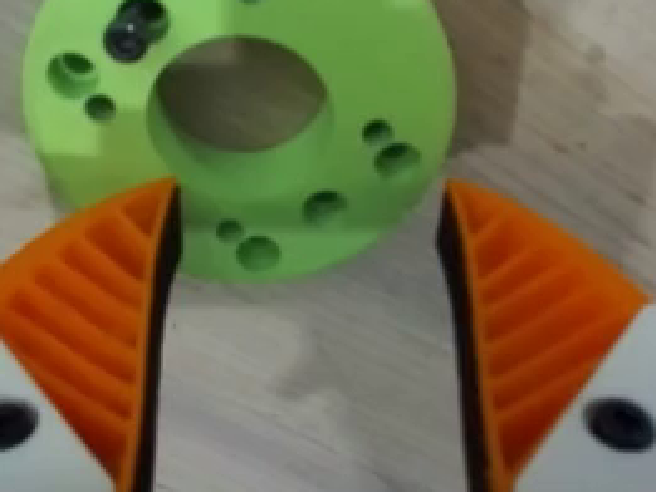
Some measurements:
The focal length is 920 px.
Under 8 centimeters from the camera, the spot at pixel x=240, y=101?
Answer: no
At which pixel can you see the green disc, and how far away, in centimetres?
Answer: x=237, y=79, 19.8 centimeters
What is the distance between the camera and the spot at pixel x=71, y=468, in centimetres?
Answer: approx. 13.9 centimeters
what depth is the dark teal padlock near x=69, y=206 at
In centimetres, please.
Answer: I can't answer that: there isn't a dark teal padlock in the photo.
